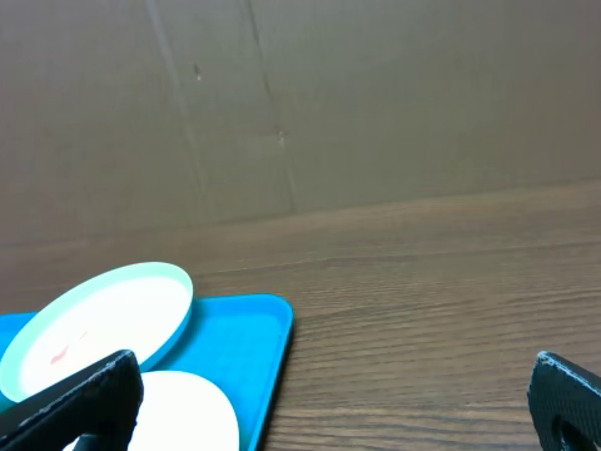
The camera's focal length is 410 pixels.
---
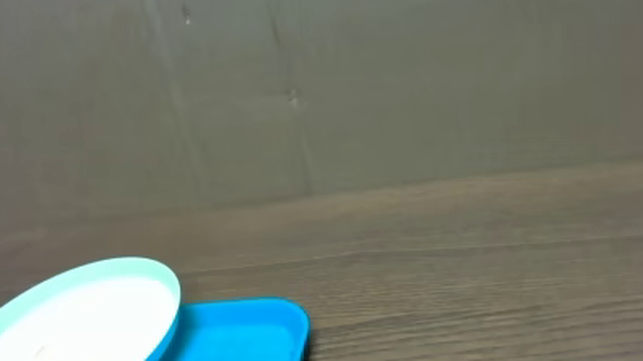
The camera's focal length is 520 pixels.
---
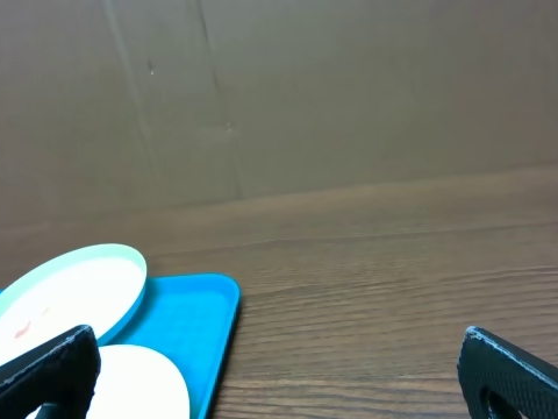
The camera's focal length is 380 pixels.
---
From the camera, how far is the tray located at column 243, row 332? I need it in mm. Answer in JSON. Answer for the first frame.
{"result_mm": 411}

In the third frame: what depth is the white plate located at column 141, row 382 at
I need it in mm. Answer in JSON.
{"result_mm": 312}

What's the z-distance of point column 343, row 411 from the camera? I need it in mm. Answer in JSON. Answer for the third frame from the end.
{"result_mm": 303}

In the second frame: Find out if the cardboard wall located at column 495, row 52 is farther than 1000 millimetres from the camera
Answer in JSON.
{"result": false}

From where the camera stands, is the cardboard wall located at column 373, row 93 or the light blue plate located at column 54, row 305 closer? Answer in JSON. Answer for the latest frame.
{"result": "light blue plate"}

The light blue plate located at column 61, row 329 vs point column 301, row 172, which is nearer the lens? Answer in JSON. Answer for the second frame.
{"result": "light blue plate located at column 61, row 329"}

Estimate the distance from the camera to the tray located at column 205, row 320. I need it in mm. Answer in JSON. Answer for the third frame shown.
{"result_mm": 385}

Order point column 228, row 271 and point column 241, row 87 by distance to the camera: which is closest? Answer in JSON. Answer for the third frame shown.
{"result": "point column 228, row 271"}

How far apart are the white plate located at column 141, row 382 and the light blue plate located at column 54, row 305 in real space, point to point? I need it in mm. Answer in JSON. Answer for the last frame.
{"result_mm": 198}

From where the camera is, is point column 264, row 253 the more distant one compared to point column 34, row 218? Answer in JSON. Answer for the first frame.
{"result": false}

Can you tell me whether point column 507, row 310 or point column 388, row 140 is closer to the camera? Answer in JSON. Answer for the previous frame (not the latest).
{"result": "point column 507, row 310"}

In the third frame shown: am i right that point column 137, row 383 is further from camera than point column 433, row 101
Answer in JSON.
{"result": false}

